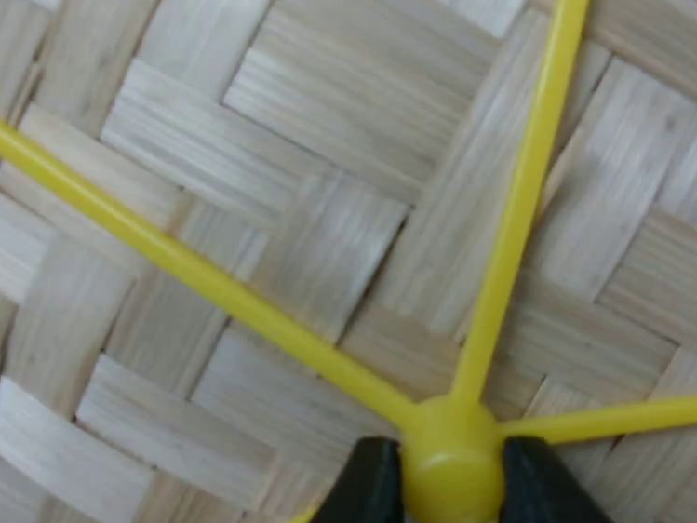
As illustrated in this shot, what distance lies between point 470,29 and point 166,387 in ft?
0.220

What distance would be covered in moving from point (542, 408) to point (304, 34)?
0.202 feet

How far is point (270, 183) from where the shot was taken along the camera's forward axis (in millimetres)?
118

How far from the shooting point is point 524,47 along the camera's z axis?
11.0 cm

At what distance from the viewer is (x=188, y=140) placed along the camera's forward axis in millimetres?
119

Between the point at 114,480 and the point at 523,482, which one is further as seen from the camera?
the point at 114,480

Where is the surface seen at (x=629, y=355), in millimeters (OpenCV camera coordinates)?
(40, 13, 117)

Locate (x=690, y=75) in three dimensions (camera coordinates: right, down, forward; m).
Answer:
(0.045, -0.025, 0.110)

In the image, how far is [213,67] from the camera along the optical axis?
11.7 cm

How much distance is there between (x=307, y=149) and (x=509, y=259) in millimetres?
31

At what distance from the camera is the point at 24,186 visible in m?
0.125

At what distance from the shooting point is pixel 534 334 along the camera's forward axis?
117 mm

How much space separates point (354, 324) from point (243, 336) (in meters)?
0.016

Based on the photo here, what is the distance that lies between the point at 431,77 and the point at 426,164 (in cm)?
1.1

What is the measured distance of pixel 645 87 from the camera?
0.110m

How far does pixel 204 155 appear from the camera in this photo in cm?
11.9

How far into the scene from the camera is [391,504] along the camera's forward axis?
0.314ft

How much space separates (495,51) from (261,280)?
45 mm

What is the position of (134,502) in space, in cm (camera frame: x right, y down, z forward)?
(-3.2, 3.6, 13.0)
